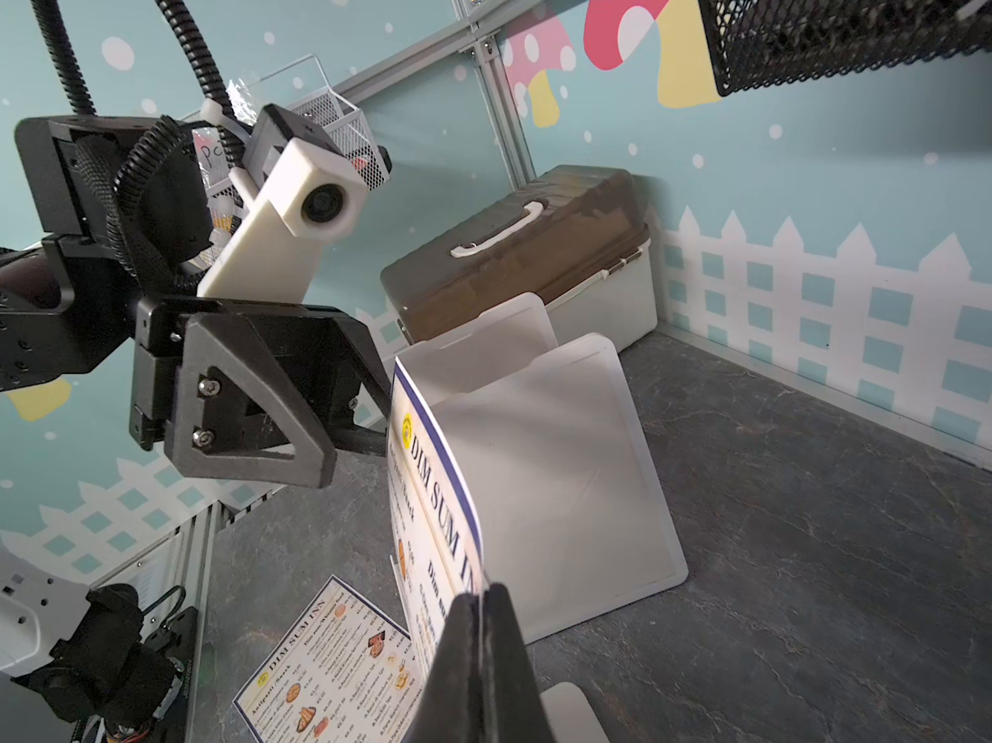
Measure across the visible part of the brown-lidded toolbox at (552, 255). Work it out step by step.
Real size ≈ 30.8 cm
Edge pixels: (413, 251), (648, 259)
Size in pixels = √((648 - 413)² + (259 - 251)²) = 235 px
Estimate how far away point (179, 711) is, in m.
0.472
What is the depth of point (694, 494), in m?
0.431
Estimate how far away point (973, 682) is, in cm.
27.0
